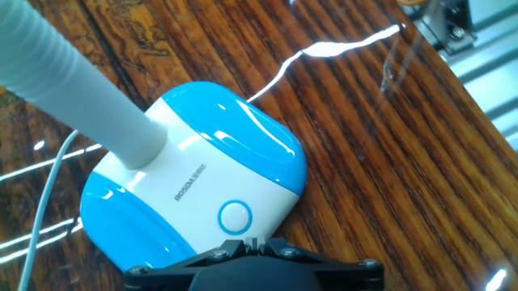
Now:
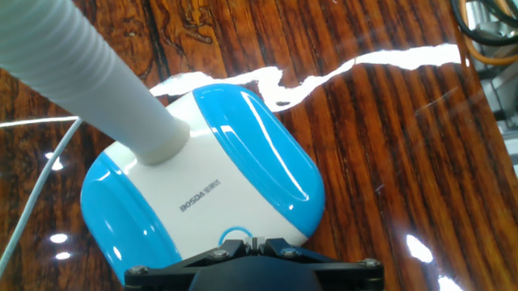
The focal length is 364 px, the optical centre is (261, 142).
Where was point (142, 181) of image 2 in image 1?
[134, 185]
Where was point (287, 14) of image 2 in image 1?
[230, 13]
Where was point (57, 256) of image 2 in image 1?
[70, 281]
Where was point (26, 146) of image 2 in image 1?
[19, 189]
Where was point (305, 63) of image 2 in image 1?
[257, 49]
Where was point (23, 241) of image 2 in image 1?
[35, 275]
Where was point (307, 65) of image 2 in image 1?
[260, 50]
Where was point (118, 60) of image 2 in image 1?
[82, 57]
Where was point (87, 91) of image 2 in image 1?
[61, 87]
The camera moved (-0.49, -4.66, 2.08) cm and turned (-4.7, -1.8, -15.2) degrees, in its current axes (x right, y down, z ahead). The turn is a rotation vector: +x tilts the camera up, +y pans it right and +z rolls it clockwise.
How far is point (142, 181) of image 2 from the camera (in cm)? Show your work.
Match in image 1: (134, 185)
Lens distortion: small
With the camera's turn undone = (134, 185) rotated by (4.7, 1.8, 15.2) degrees = (144, 122)
Disparity in y = 122 - 181 = -59 px
Pixels from centre = 122 - 142 = -20 px
Depth = (focal length * move down - pixels from centre * move ahead) / disparity = (364 * (-4.66) - (-20) * 2.08) / (-59) = (-1696.24 - (-41.6)) / (-59) = -1654.64 / (-59) = 28.0 cm
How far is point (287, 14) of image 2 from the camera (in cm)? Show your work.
Match in image 1: (230, 13)
Lens distortion: small
With the camera's turn undone = (230, 13) rotated by (4.7, 1.8, 15.2) degrees = (281, -24)
Disparity in y = -24 - 14 = -38 px
Pixels from centre = -24 - 142 = -166 px
Depth = (focal length * move down - pixels from centre * move ahead) / disparity = (364 * (-4.66) - (-166) * 2.08) / (-38) = (-1696.24 - (-345.28)) / (-38) = -1350.96 / (-38) = 35.6 cm
